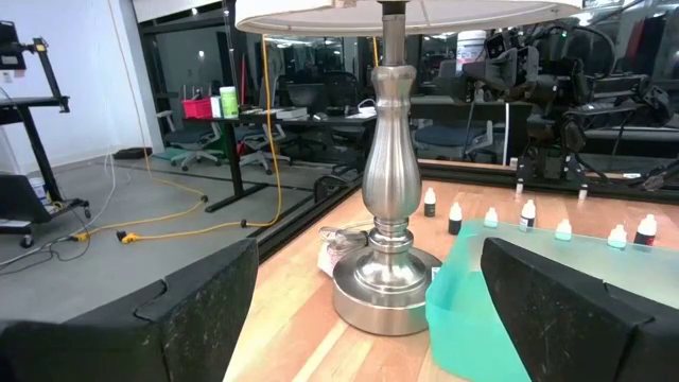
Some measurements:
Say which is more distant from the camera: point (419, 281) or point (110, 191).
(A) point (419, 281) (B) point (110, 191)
B
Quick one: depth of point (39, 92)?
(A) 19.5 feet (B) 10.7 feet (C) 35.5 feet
B
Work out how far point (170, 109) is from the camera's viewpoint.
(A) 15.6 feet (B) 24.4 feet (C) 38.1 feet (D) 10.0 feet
A
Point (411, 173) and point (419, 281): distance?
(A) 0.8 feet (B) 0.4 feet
B
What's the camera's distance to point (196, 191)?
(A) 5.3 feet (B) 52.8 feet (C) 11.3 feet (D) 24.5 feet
C
